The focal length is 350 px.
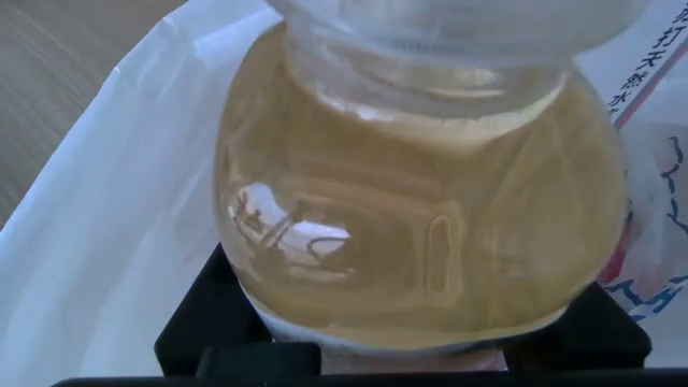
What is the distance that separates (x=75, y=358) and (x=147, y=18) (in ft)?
1.25

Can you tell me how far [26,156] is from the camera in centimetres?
27.2

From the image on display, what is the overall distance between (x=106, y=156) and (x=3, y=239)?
36 mm

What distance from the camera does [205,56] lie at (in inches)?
5.32

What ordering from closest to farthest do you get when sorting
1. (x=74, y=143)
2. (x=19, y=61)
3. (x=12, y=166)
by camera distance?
(x=74, y=143), (x=12, y=166), (x=19, y=61)

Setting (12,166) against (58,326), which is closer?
(58,326)

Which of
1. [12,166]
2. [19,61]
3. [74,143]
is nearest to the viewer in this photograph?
[74,143]

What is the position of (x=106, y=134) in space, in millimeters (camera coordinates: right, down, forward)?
(-79, -20, 117)

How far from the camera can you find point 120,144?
12.0cm

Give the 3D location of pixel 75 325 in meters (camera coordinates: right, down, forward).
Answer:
(-0.093, 0.046, 0.120)

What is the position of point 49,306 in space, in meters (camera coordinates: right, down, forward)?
(-0.094, 0.037, 0.111)

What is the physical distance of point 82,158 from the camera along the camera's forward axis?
0.11 meters

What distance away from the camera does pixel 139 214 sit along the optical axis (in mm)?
133

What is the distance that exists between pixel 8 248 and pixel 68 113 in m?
0.26

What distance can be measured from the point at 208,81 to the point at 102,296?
0.09m

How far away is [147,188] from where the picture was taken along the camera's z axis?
132 mm

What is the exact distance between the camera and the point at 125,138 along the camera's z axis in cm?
12.1

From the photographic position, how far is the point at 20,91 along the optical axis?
322mm

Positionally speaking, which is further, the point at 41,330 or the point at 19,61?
the point at 19,61

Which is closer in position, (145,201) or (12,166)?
(145,201)

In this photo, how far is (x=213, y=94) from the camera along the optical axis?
142 mm

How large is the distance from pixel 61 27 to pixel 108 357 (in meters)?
0.42

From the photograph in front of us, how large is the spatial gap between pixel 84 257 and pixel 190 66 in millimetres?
78
